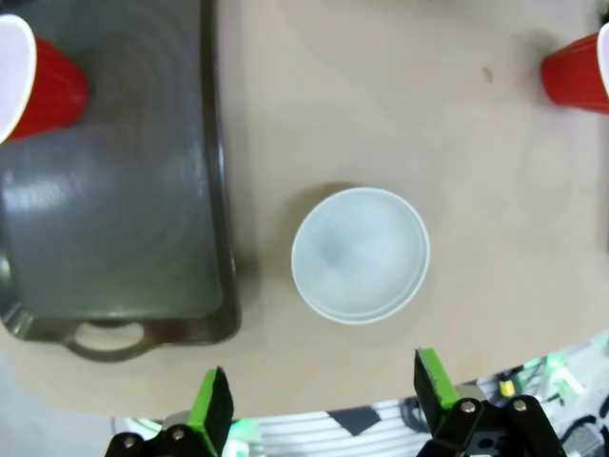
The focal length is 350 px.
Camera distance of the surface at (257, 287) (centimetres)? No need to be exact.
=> Roughly 32 centimetres from the viewpoint.
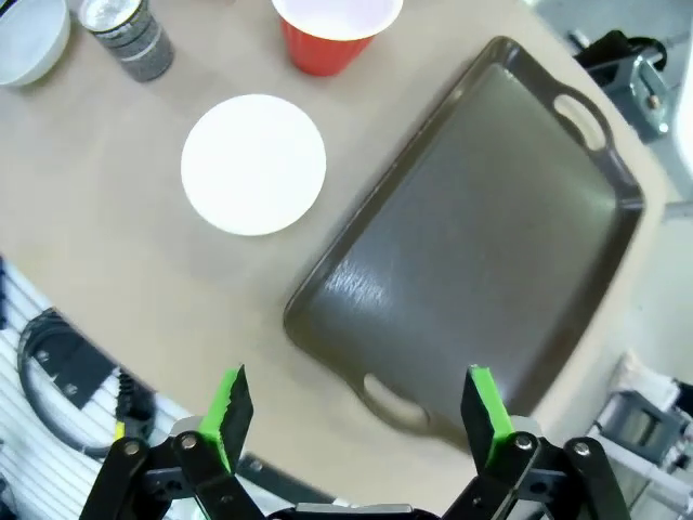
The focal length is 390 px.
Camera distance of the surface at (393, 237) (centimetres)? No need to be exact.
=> Roughly 36 centimetres from the viewpoint.
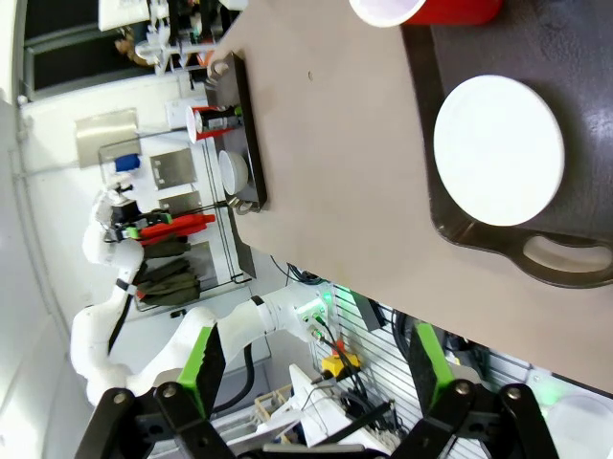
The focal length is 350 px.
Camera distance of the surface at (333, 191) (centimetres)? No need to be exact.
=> Roughly 54 centimetres from the viewpoint.
